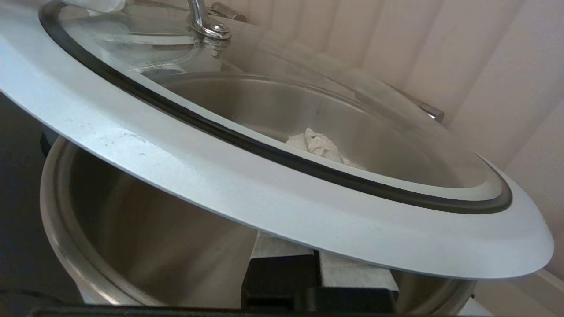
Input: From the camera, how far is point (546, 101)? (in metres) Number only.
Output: 0.277
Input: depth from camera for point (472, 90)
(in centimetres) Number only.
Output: 31.8
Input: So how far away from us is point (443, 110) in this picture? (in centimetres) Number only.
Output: 34.4
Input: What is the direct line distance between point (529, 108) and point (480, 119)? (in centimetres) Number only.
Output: 4.4
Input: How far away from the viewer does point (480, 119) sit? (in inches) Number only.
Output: 12.6
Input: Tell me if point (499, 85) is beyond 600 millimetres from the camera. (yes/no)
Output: No
